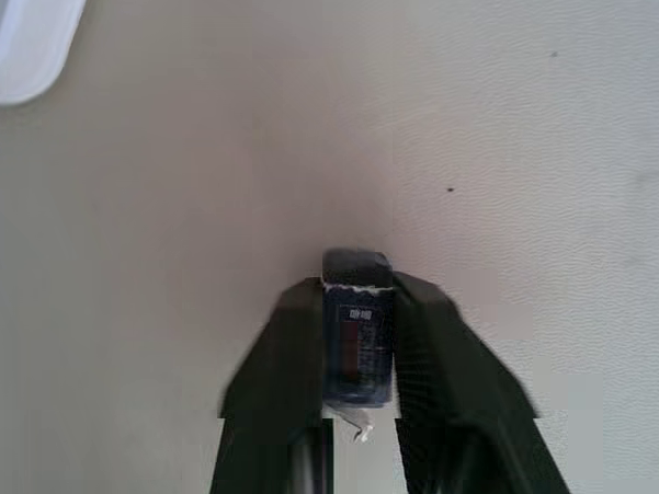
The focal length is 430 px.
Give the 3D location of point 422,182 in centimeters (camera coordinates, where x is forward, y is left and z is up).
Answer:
(10.3, -2.2, 1.5)

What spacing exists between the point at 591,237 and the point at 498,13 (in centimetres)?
5.6

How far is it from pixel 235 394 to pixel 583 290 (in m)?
0.086

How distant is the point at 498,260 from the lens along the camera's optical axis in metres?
0.104

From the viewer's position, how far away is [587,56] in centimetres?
9.9

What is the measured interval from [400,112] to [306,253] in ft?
0.132

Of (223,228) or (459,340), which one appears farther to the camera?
(223,228)

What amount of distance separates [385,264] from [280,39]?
0.057 meters

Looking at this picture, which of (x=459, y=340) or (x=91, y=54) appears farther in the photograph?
(x=91, y=54)

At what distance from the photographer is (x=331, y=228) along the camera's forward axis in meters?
0.106

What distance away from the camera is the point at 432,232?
10.4 cm

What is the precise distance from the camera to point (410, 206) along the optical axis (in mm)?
104

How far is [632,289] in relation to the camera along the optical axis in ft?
0.343

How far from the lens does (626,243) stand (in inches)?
4.06

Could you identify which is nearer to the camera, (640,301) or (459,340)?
(459,340)

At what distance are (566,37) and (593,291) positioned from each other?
5.9 centimetres

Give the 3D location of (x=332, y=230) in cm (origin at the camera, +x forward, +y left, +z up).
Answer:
(10.6, -0.1, 0.4)

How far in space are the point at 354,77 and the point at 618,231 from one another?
2.83 inches

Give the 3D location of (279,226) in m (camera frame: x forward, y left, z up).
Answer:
(0.107, 0.012, 0.005)

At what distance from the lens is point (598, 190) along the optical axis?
102 millimetres

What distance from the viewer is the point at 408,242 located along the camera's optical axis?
0.105 m
